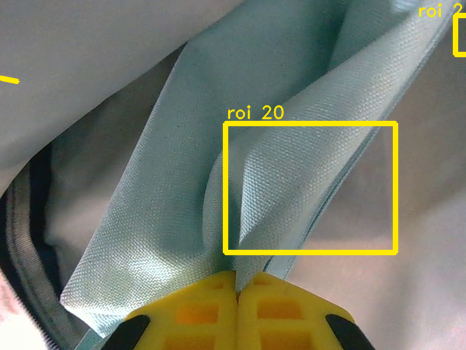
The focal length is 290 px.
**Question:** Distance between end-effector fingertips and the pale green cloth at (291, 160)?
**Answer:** That's about 44 millimeters.

